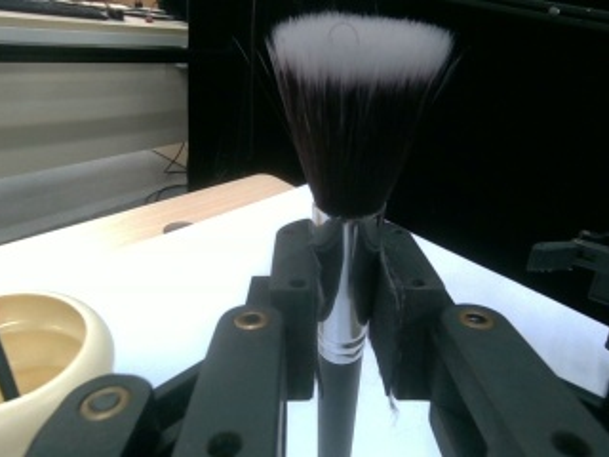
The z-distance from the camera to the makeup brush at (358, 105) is 0.07 m.
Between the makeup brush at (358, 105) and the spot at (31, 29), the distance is 1.49 m.
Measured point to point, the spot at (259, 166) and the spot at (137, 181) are 0.74 m apart.
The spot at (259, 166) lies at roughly 1.57 m from the camera.
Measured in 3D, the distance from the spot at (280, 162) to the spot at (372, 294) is 1.43 m.
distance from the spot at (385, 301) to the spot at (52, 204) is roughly 1.86 m
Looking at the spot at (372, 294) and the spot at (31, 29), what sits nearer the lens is the spot at (372, 294).
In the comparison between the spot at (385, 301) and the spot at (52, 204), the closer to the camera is the spot at (385, 301).
